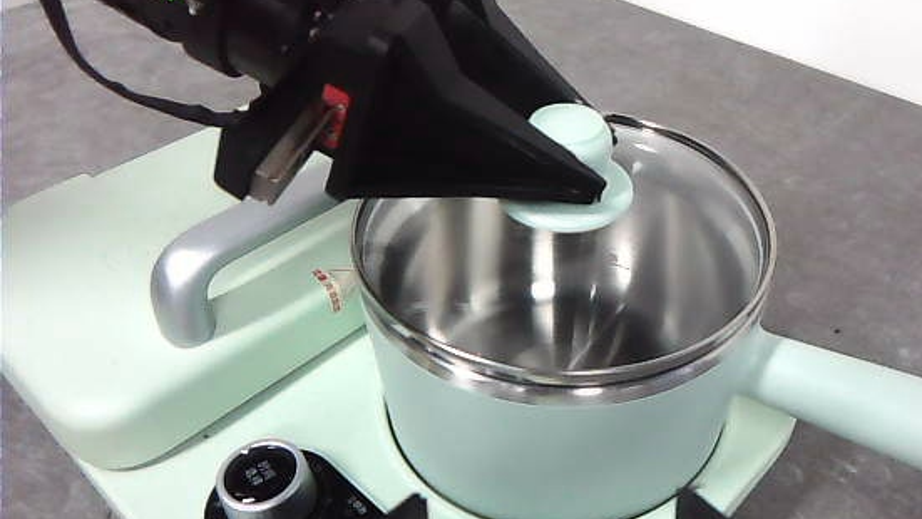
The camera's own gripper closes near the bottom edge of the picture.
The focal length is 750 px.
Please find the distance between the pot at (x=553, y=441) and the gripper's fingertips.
About 12.7 cm from the pot at (x=553, y=441).
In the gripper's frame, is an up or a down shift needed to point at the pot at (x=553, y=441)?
Move the gripper down.
